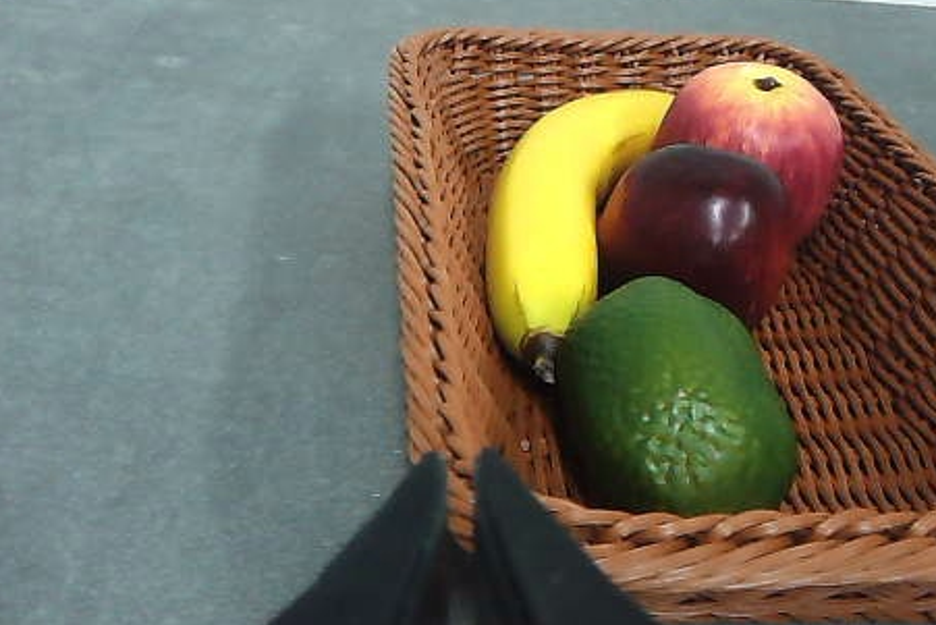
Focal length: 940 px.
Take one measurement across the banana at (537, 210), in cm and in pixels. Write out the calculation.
True size ~ 4.0 cm
Edge pixels: (493, 193), (594, 232)
Apparent size = sqrt((594 - 493)**2 + (232 - 193)**2) = 108 px
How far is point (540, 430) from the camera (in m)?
0.289
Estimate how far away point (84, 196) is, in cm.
40.4
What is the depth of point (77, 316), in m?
0.334
